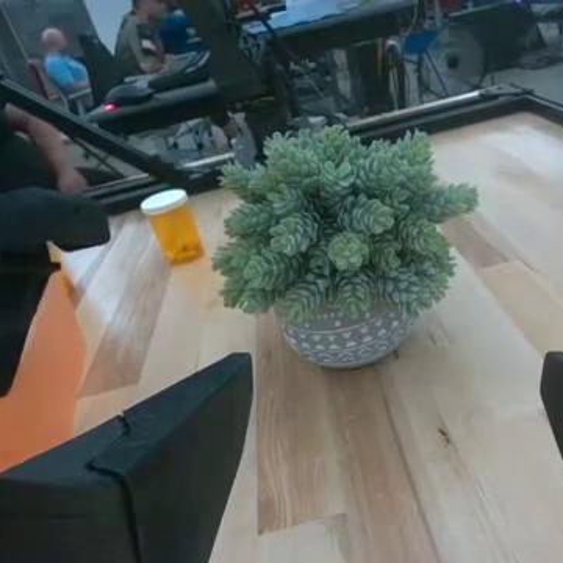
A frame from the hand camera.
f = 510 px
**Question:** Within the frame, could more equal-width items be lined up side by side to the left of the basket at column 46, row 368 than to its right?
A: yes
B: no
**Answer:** B

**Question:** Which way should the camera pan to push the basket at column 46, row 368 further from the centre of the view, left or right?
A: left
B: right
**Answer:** B

